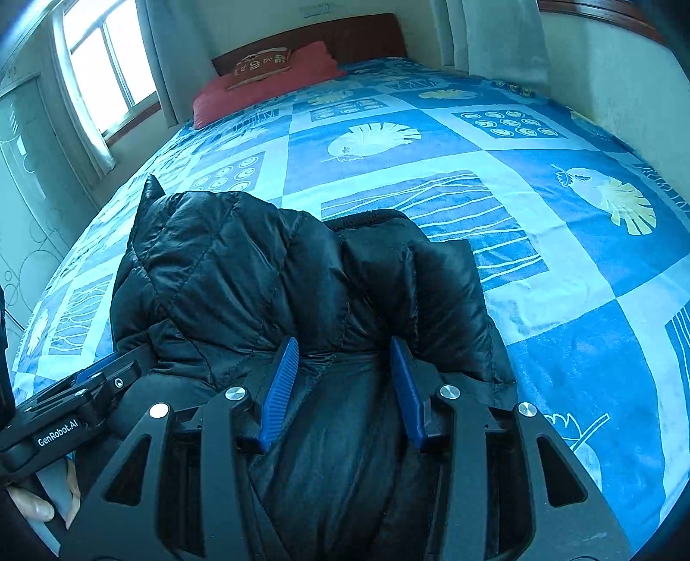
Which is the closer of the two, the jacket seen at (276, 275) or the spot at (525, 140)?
jacket seen at (276, 275)

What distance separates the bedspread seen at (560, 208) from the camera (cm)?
17.5

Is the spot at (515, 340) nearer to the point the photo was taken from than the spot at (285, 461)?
no

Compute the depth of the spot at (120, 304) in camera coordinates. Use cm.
12.2

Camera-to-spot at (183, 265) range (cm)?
12.3

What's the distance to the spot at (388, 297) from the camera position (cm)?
12.5

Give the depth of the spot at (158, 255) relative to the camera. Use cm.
12.5

